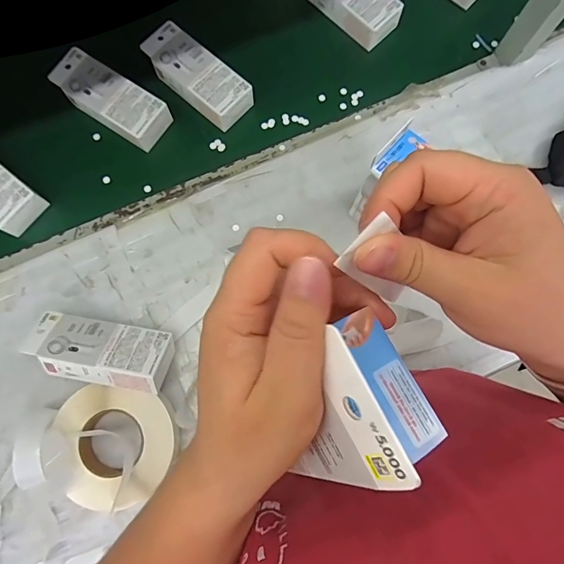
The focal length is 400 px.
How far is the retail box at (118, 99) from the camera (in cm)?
61.4
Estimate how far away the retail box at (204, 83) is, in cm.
62.1
